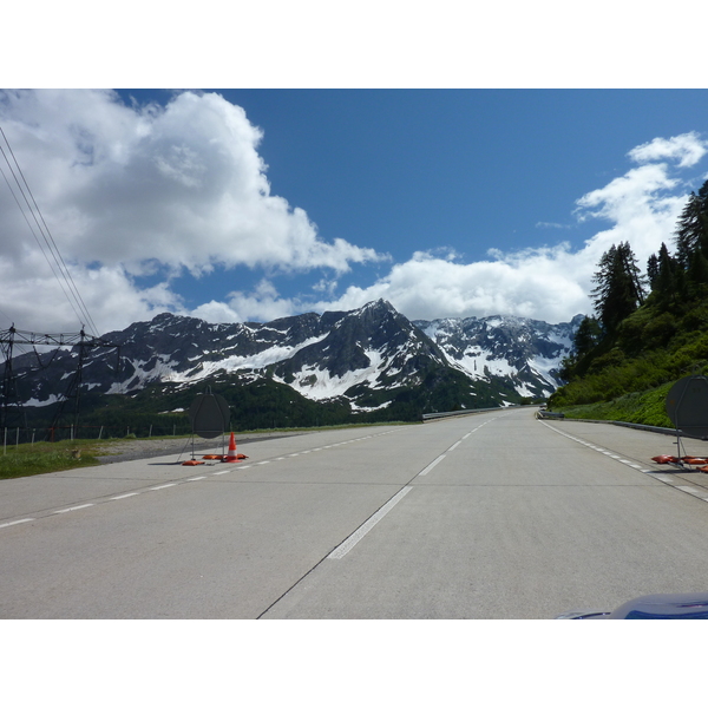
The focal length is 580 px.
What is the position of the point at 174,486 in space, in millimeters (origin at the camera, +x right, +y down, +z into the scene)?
(-3402, 2510, 10953)

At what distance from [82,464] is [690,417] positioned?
49.7ft

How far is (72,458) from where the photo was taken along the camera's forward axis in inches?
648

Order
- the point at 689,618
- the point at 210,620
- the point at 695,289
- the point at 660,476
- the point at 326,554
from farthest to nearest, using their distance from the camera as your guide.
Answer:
the point at 695,289 → the point at 660,476 → the point at 326,554 → the point at 210,620 → the point at 689,618

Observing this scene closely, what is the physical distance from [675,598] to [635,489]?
779cm

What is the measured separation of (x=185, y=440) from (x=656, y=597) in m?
26.6

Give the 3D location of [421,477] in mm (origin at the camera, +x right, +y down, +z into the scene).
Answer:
(1408, 2559, 12023)

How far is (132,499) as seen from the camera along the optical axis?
9359mm

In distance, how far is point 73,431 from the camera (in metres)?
42.6

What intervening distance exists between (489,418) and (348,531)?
55826 mm

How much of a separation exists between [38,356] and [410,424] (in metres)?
39.7

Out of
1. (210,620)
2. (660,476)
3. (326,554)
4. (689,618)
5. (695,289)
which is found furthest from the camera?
(695,289)

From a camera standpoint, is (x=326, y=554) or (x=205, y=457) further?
(x=205, y=457)

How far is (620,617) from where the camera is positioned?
9.46 feet

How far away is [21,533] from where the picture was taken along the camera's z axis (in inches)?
268

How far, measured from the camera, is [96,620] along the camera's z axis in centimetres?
389

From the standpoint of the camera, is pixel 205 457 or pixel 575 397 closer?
pixel 205 457

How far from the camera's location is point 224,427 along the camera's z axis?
1595 centimetres

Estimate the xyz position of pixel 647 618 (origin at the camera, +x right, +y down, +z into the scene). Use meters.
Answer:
(1.40, 1.27, 2.77)

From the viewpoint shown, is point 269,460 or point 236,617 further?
point 269,460

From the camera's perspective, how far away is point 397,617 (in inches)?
153

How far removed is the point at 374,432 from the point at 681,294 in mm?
48808

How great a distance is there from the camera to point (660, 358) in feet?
151
